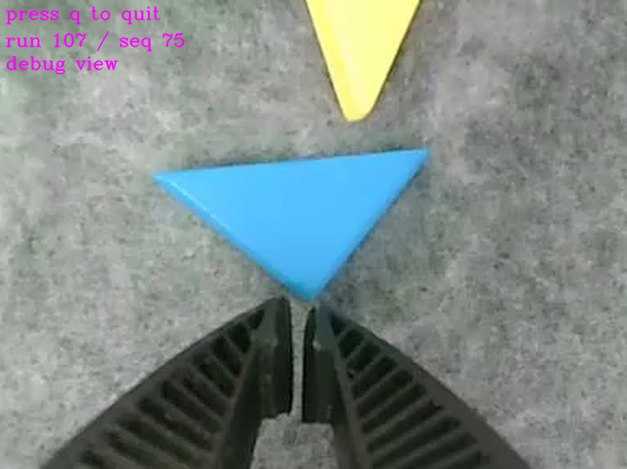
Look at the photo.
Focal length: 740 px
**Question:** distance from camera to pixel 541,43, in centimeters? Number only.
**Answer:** 14

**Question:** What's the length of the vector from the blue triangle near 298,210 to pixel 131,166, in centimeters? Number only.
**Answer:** 3

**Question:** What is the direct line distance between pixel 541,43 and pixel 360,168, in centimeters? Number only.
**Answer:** 4

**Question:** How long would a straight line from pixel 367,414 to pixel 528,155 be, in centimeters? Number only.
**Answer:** 6

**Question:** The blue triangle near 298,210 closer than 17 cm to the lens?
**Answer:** Yep.

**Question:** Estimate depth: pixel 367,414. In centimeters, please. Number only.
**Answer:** 11

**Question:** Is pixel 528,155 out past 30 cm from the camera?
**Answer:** Nope.

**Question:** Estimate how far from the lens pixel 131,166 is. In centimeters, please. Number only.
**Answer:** 13

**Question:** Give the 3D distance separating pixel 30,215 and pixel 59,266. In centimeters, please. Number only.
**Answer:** 1

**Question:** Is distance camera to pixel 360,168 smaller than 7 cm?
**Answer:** Nope.

